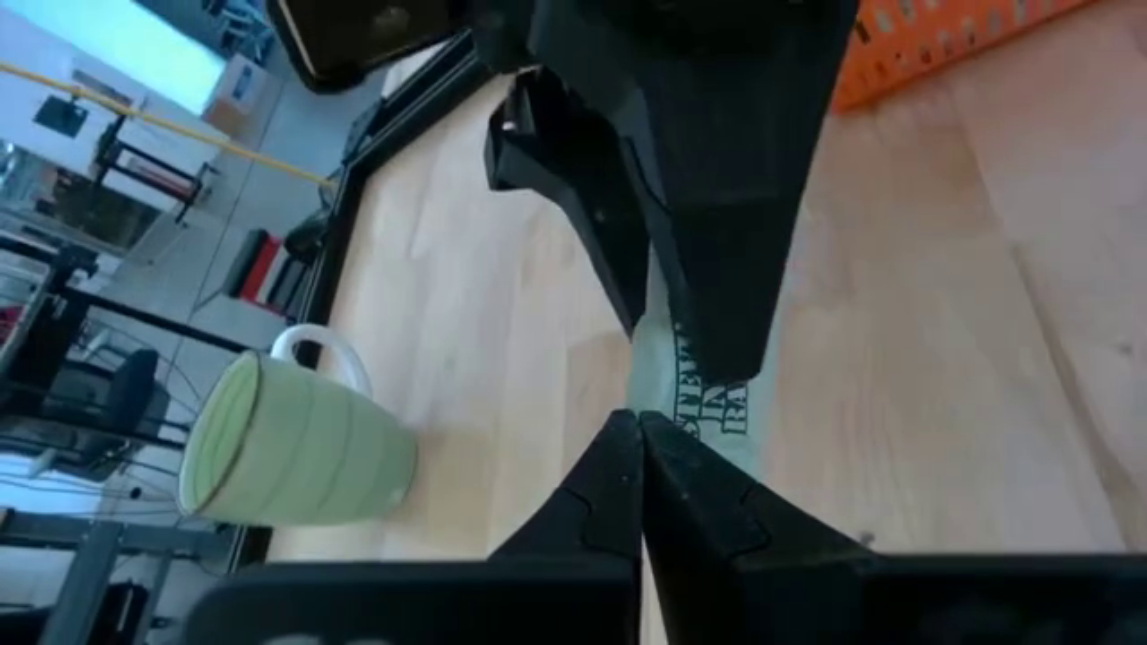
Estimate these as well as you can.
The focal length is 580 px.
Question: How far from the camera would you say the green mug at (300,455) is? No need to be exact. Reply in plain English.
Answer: 29 cm or so.

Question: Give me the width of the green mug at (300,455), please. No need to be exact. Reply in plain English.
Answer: I'd say 12 cm.

